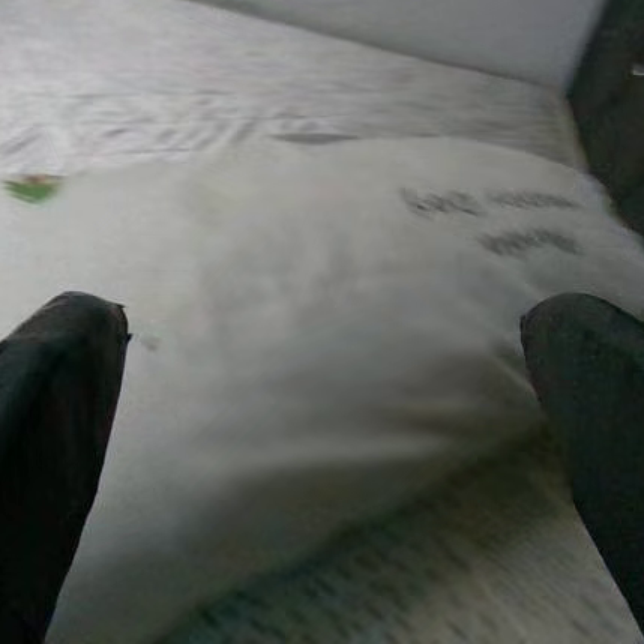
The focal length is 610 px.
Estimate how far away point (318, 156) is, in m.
0.45
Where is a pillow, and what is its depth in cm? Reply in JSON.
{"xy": [326, 299], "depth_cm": 33.9}
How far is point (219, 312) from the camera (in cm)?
31.6
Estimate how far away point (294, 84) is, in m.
1.05
